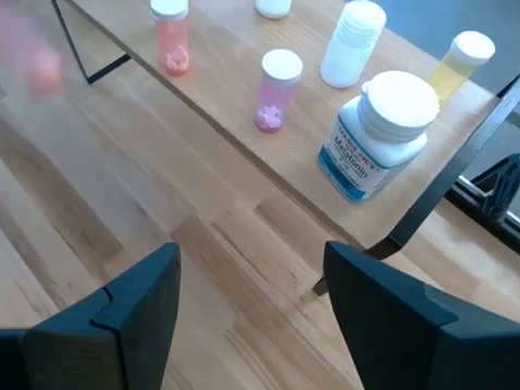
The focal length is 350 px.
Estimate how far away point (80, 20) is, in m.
0.53
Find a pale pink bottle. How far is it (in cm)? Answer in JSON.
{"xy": [275, 89], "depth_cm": 23.2}
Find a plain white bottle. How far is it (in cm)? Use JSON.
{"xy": [351, 40], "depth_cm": 25.8}
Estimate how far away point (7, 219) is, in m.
0.39
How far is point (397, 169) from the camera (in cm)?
21.4
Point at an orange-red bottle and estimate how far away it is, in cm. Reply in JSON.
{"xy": [171, 39], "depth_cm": 26.9}
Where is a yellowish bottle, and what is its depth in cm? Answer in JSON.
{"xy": [466, 63], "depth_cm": 24.2}
